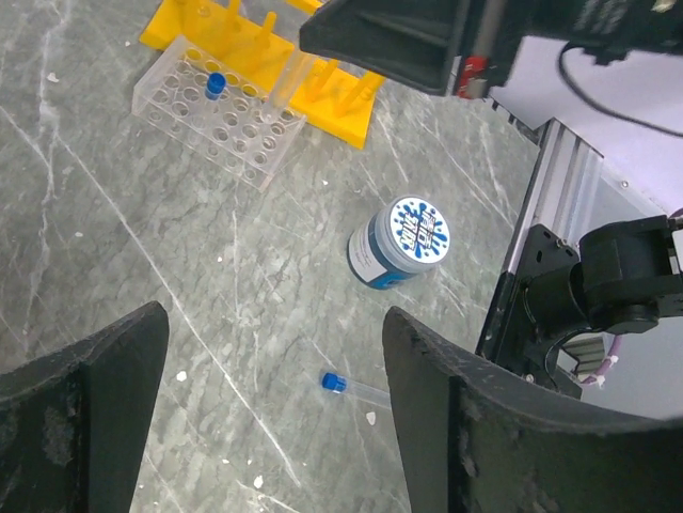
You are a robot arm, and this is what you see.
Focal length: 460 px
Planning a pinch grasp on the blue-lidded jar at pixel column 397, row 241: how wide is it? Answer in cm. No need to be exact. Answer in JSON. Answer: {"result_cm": 6}
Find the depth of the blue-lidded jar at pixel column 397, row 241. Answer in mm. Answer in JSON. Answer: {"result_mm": 365}
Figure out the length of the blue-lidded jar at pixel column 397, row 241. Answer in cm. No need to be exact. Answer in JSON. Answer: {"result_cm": 9}
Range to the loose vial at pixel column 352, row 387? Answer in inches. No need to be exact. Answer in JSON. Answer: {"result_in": 15}
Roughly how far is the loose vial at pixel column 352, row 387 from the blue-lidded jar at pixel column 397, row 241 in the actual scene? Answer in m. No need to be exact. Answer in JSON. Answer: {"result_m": 0.13}
